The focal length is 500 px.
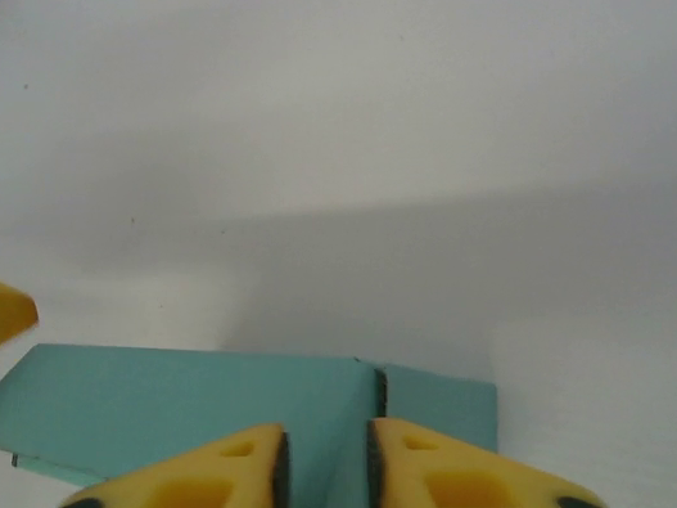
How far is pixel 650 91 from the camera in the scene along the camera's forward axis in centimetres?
19.6

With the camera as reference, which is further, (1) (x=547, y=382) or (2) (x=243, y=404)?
(1) (x=547, y=382)

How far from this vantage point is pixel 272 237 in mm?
277

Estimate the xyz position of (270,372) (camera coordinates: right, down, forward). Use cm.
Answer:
(-1.8, 3.2, 13.5)

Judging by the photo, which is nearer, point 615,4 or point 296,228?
point 615,4

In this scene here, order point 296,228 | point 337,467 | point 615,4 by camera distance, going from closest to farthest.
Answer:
point 337,467, point 615,4, point 296,228

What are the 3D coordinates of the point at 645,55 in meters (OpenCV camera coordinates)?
(0.122, -0.079, 0.201)

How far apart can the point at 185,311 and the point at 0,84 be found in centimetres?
43.4

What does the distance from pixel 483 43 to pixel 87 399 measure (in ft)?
0.742

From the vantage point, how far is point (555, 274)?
0.647 ft

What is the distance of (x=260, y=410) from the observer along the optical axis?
5.02 inches

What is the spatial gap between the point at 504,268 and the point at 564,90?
80 mm

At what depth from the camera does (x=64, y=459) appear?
0.482 feet

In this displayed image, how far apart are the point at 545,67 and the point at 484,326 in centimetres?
11.6

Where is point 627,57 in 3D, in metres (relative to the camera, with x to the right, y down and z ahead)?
(0.117, -0.079, 0.204)

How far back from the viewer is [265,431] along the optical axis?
3.33 inches

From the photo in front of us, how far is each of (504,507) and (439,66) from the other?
0.737 ft

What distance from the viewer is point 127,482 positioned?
0.068 meters

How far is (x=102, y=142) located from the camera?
15.69 inches

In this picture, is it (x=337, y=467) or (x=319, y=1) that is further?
(x=319, y=1)

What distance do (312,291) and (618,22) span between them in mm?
179

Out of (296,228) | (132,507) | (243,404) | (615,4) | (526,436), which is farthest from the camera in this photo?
(296,228)

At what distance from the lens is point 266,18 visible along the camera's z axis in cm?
32.9
